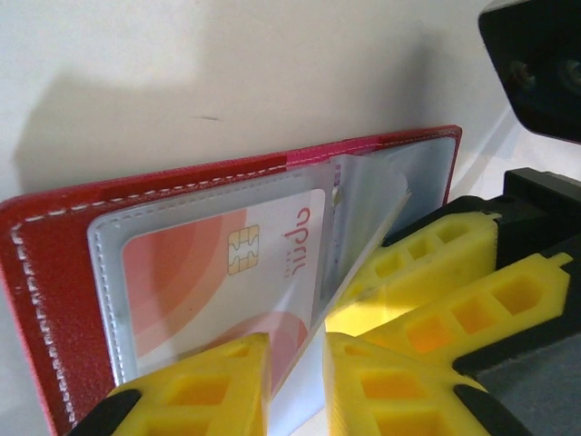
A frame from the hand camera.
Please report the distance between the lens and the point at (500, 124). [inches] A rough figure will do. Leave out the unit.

8

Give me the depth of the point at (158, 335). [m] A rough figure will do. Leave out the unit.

0.08

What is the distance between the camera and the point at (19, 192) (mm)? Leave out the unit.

56

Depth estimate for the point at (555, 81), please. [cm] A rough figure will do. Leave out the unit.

9

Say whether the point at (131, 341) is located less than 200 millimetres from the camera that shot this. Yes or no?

Yes.

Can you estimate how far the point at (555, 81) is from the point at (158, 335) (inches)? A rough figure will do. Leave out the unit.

5

